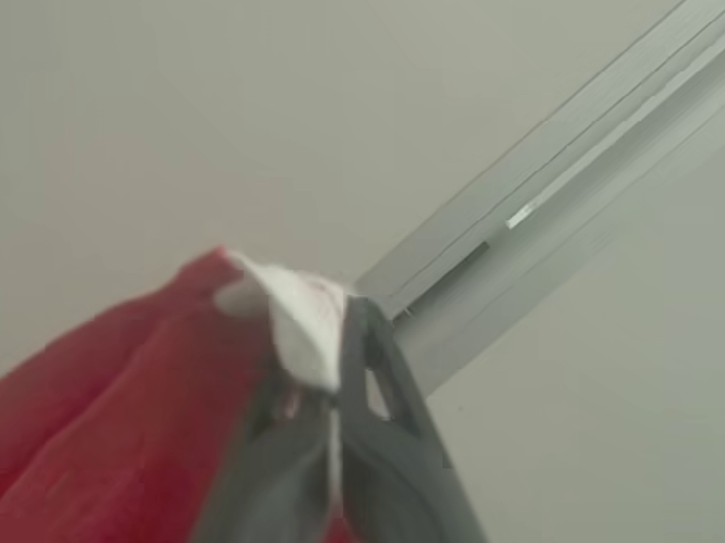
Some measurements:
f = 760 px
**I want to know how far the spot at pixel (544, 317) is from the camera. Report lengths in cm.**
Somewhere near 36.0 cm.

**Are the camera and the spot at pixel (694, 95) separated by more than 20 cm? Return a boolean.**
True

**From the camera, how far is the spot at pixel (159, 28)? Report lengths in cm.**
The depth is 26.9 cm.

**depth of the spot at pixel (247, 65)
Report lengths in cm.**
The depth is 28.1 cm.

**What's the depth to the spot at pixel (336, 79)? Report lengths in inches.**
Its depth is about 11.5 in.

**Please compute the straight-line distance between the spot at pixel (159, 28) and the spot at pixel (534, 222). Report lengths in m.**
About 0.177 m.

